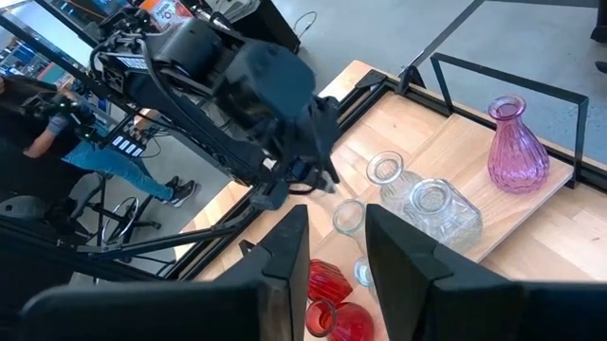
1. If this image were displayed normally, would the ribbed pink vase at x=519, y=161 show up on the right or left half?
right
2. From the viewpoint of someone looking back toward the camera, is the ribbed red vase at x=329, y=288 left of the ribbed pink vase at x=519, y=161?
no
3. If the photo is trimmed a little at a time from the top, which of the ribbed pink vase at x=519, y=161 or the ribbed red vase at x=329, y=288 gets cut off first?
the ribbed pink vase
